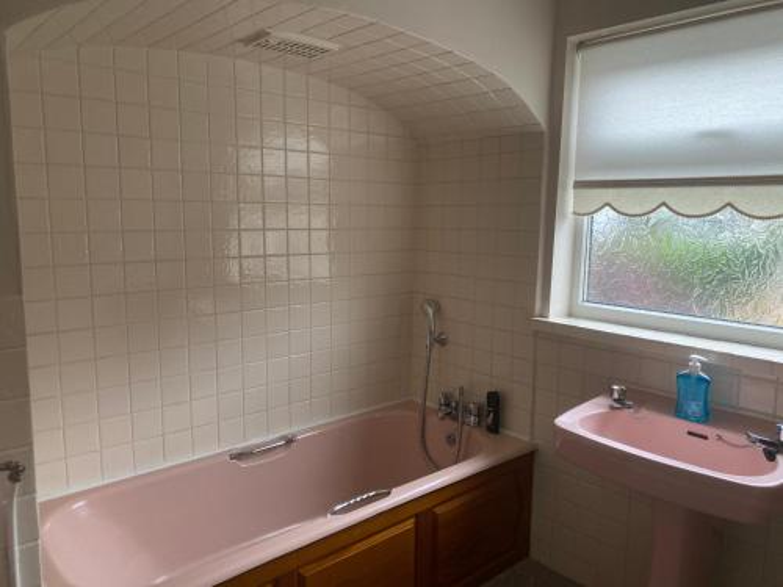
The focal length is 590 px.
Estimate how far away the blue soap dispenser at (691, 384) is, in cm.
184.6
